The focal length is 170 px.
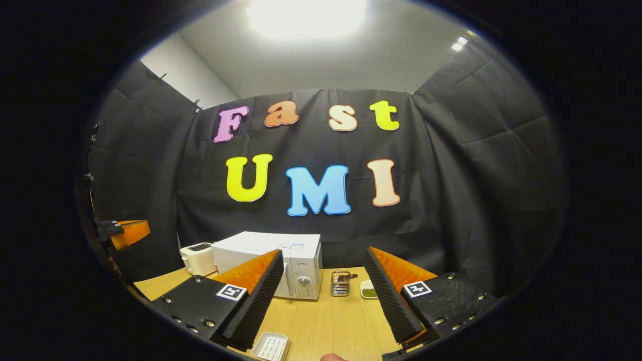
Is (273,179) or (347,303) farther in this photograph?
(273,179)

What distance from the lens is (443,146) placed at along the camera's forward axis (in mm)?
711

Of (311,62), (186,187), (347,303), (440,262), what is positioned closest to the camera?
(347,303)

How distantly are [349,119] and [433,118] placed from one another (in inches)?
21.68

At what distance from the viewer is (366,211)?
2.702 feet

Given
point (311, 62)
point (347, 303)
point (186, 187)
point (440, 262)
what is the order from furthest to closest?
point (311, 62), point (186, 187), point (440, 262), point (347, 303)

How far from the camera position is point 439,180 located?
743 mm

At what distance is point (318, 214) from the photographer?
0.835 metres

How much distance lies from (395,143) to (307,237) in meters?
0.789

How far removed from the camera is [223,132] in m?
0.927

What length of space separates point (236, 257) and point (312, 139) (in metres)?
0.789

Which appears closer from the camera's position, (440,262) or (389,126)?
(440,262)

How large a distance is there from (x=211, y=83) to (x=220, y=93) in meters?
0.278

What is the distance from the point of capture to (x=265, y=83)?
199.0 cm

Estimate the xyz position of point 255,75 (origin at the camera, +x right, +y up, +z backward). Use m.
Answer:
(-1.021, 1.868, -1.754)

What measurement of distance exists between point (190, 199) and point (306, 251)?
97.6 centimetres

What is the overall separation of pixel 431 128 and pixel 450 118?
0.187m

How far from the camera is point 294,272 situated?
44.2cm

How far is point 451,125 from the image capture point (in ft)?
2.017

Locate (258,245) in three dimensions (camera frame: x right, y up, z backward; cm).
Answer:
(-24.8, -27.1, -54.4)

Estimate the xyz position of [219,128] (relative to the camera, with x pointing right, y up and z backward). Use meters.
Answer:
(-0.755, 0.457, -0.933)

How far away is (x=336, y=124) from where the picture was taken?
925mm

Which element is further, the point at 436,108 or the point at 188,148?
the point at 188,148
